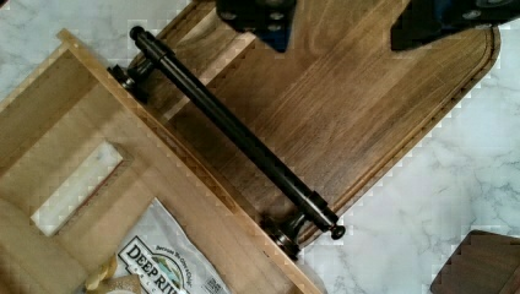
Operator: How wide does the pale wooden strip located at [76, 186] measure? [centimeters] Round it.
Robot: Approximately 3 cm.
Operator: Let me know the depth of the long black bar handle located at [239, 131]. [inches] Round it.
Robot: The camera is 15 in from the long black bar handle located at [239, 131].
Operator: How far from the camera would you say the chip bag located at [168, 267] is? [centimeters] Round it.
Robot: Estimated at 39 cm.
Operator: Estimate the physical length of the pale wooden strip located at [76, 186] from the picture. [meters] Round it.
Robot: Probably 0.11 m.
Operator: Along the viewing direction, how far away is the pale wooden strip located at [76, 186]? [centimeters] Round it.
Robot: Roughly 40 cm from the viewpoint.
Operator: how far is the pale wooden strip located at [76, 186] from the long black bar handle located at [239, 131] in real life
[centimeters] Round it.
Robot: The distance is about 18 cm.
